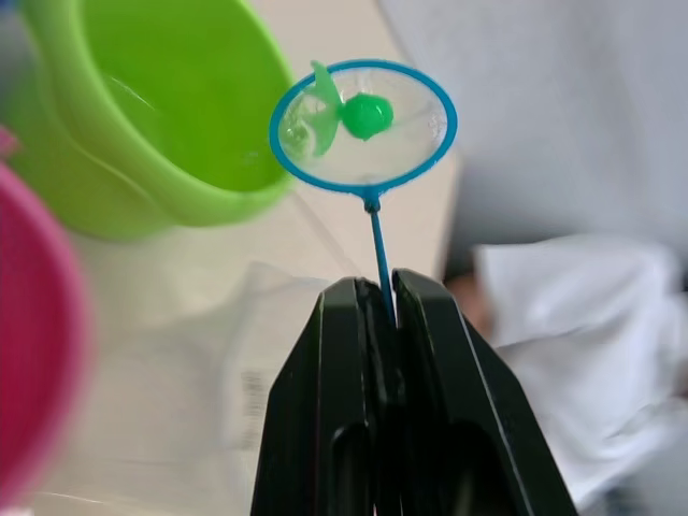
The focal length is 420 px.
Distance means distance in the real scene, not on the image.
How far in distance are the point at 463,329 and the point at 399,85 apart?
0.14 m

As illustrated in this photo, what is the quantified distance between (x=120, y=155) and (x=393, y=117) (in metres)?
0.10

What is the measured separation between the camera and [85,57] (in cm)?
13.2

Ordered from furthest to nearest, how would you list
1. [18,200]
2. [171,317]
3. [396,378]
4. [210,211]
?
[171,317] → [210,211] → [18,200] → [396,378]

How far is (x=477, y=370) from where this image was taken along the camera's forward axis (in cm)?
6.1

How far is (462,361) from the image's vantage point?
61 millimetres

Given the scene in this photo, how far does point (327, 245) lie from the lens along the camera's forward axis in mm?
367

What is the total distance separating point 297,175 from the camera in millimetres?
156

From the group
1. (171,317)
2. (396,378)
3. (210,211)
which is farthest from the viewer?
(171,317)

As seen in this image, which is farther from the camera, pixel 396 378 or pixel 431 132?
pixel 431 132

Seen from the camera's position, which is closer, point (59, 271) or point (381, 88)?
point (59, 271)

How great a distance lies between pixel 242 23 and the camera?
19.3 cm

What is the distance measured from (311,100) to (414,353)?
131 mm

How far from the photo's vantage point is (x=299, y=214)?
34.9 centimetres

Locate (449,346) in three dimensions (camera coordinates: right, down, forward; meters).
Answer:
(0.016, 0.014, 0.063)

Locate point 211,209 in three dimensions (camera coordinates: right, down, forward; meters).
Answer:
(-0.051, -0.018, 0.162)

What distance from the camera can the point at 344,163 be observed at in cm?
15.5

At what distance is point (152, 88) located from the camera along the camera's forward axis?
0.22 meters

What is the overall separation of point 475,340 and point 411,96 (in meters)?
0.13

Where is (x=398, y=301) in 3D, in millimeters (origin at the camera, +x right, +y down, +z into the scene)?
(10, 9, 79)

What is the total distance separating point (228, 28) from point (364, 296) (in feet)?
0.57

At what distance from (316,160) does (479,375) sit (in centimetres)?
11.4

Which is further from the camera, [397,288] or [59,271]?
[59,271]
